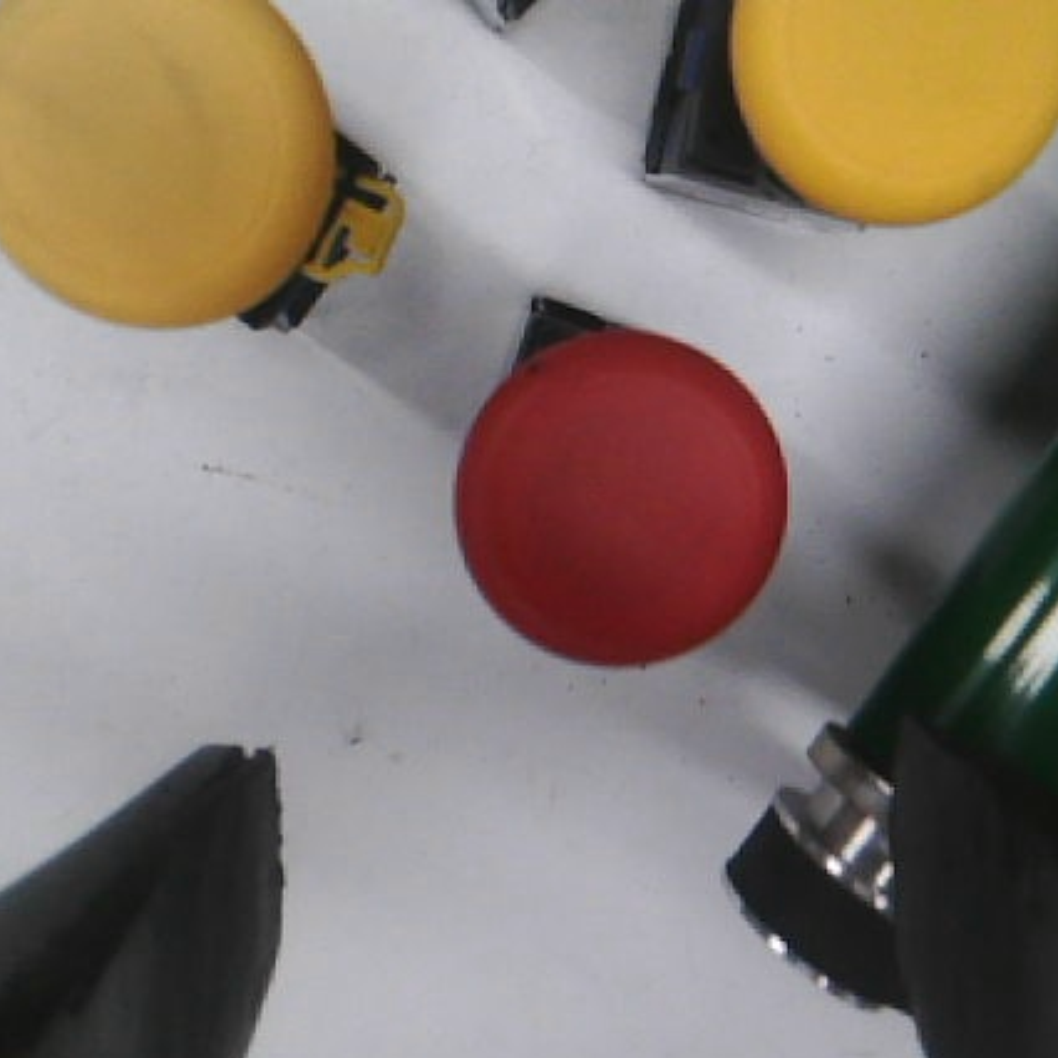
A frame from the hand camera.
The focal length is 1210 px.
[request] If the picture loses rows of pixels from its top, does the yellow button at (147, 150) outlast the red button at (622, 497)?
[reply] no
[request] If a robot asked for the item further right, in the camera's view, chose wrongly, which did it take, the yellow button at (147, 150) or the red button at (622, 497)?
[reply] the yellow button
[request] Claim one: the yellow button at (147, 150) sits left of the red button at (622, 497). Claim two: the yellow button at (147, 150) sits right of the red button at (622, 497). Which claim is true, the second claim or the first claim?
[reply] the first claim
